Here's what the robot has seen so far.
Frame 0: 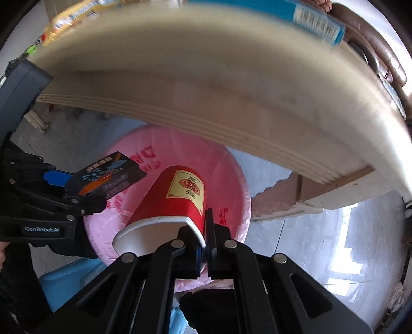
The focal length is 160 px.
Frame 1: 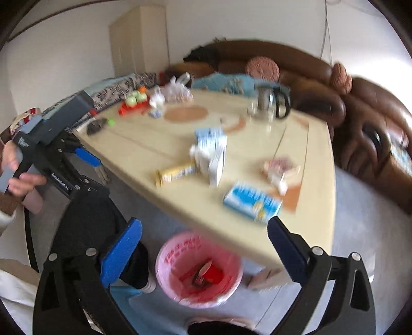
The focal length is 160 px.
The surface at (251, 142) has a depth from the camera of 49.4 cm.
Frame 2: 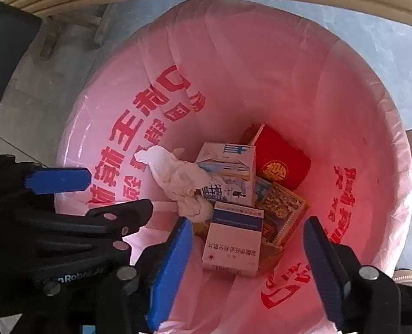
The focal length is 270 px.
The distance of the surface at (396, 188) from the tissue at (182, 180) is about 22.6 cm.
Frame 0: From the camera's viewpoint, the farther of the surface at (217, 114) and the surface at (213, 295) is the surface at (213, 295).
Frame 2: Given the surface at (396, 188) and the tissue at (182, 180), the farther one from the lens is the tissue at (182, 180).
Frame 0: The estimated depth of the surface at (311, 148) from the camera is 9.3 cm.
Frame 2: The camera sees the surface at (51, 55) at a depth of 64.5 cm.
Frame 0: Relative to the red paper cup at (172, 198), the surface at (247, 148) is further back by 3.1 cm.
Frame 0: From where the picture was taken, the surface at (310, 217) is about 47.7 cm away.
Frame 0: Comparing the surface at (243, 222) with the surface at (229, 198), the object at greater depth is the surface at (229, 198).
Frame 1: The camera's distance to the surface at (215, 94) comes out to 87.8 cm.
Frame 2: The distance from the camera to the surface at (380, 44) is 37.2 cm.
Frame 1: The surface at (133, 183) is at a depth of 40.5 cm.
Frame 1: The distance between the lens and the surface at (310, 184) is 35.3 cm.
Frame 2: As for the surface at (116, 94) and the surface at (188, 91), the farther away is the surface at (188, 91).
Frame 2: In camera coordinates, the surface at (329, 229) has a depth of 23.6 cm.
